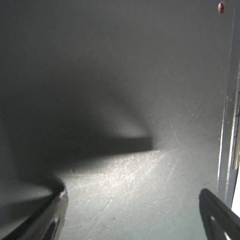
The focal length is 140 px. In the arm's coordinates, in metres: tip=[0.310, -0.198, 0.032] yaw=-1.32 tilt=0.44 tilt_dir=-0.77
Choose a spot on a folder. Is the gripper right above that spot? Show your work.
Folder: pixel (127, 93)
Where the gripper would land: (123, 180)
Error right in the picture ≈ 0.004 m
Error up in the picture ≈ 0.066 m
Picture right, in the arm's axes = (cos(yaw), sin(yaw)) = (cos(-1.32), sin(-1.32)) = (0.248, -0.969)
Picture up, in the arm's axes = (-sin(yaw), cos(yaw)) = (0.969, 0.248)
Move = error right · picture right + error up · picture up = 0.004 · (0.248, -0.969) + 0.066 · (0.969, 0.248) = (0.065, 0.012) m
Target = tip + move = (0.310, -0.198) + (0.065, 0.012) = (0.375, -0.186) m
Distance to move = √(0.065² + 0.012²) = 0.066 m
Lined up (within 0.02 m)? 0.066 ≥ 0.02, so no
